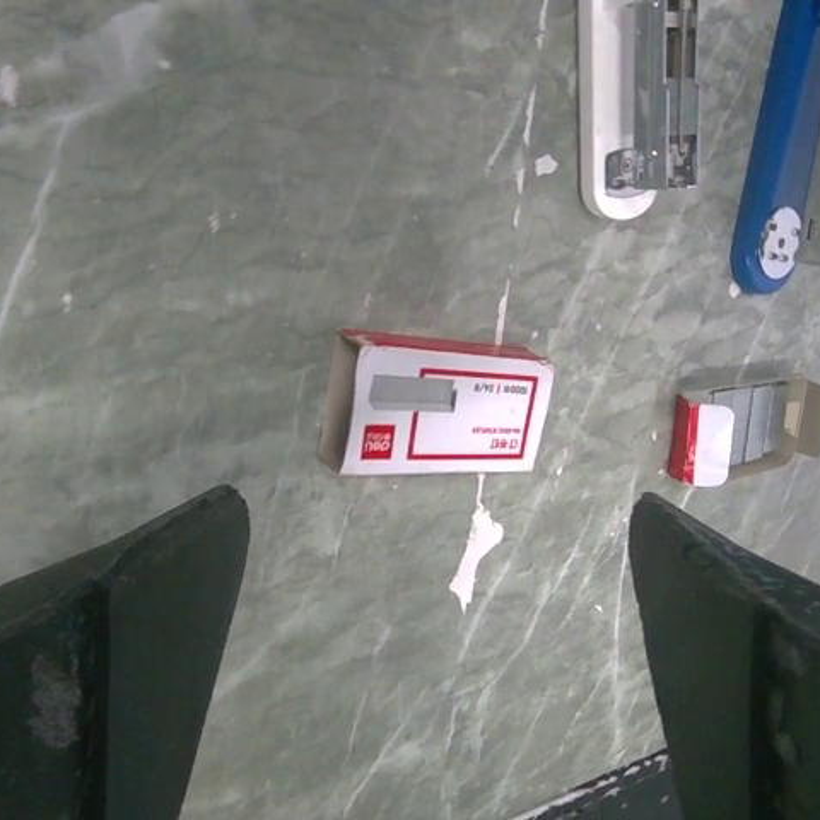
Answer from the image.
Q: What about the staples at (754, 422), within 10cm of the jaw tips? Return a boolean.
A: False
